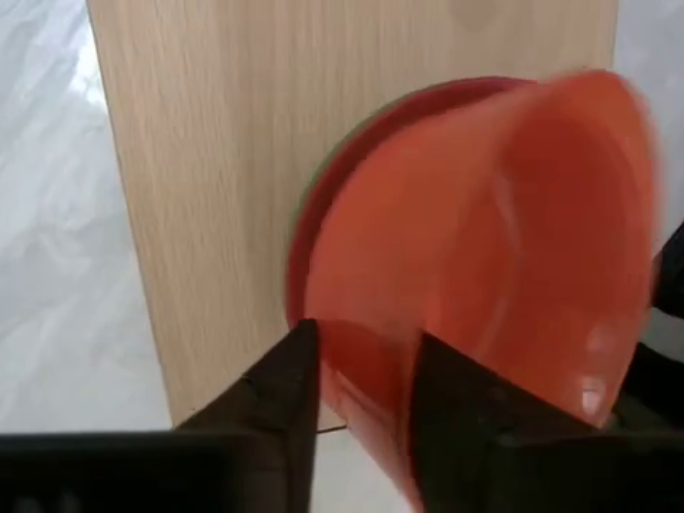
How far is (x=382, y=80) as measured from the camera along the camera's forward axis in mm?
180

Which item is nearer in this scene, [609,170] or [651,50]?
[609,170]

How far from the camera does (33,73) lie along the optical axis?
0.603 ft

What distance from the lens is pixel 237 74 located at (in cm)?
16.4

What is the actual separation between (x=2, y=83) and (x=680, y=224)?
1.194 ft

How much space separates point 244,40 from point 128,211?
7.4cm

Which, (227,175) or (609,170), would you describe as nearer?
(609,170)

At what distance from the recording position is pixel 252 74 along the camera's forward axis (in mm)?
166

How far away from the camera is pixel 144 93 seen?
0.156m

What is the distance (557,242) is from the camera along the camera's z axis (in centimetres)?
15.1

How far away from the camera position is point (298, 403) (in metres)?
0.066

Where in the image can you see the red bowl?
(495, 271)

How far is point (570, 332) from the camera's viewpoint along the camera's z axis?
0.151 m

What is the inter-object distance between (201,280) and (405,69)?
114mm

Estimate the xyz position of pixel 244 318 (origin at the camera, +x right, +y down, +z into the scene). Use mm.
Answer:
(-40, 25, 184)

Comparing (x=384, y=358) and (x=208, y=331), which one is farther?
(x=208, y=331)

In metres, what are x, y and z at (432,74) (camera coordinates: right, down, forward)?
(0.035, -0.072, 0.185)

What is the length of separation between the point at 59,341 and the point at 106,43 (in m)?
0.143
